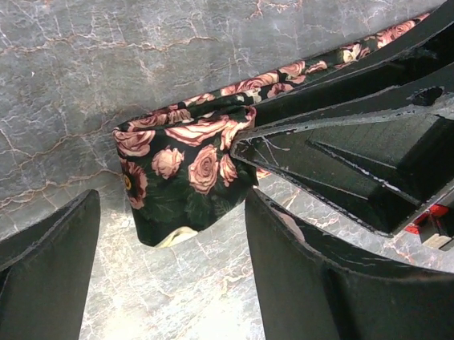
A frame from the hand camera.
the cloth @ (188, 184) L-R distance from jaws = 7 mm right
